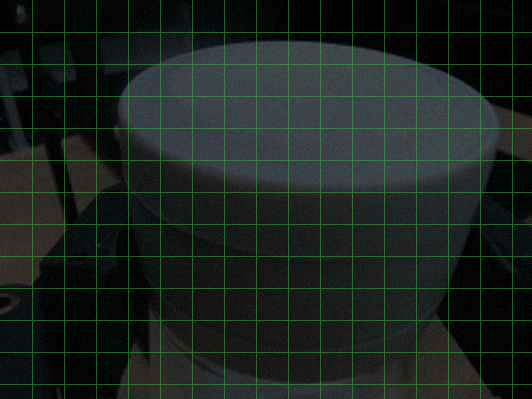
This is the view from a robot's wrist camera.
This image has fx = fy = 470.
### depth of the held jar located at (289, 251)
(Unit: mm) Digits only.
60

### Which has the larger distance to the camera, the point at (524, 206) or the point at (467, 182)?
point at (524, 206)

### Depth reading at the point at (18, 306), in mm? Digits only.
66

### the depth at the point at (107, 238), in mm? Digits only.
77

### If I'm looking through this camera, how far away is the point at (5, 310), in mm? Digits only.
65

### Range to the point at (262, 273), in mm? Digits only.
62

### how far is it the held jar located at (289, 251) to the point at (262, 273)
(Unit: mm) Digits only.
5

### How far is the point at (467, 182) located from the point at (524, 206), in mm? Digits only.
325

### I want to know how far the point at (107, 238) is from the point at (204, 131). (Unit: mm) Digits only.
28

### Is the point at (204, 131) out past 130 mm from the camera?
No

